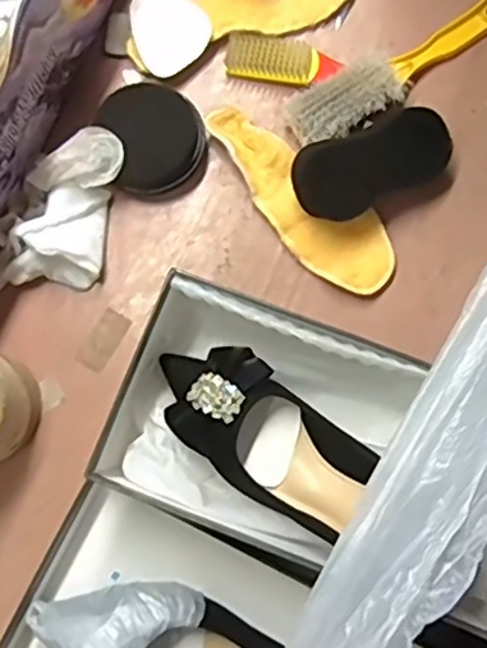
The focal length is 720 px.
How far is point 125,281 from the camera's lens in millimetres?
615

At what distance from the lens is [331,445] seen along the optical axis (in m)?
0.55

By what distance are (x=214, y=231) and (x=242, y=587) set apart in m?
0.28

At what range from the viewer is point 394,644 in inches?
16.89

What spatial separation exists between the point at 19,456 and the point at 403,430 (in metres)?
0.31

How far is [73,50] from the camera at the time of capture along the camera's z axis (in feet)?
1.96

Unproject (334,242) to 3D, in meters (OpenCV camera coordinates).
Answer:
(0.075, -0.067, 0.587)

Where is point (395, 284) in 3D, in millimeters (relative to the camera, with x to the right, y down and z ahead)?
(127, -33, 594)

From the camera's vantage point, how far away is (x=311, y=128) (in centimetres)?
58.4

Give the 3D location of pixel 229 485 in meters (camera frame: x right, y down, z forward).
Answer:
(-0.010, 0.120, 0.554)

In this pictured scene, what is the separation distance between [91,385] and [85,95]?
252 mm

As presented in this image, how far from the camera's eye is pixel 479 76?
618 millimetres

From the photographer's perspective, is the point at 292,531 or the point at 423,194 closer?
the point at 292,531

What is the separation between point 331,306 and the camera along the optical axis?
23.53 inches

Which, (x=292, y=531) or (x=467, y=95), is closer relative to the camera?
(x=292, y=531)

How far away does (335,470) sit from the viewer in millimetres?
550

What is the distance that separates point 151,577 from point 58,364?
183mm

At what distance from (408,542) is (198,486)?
0.17m

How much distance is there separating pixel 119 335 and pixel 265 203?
163mm

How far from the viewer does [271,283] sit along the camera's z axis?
0.61 m
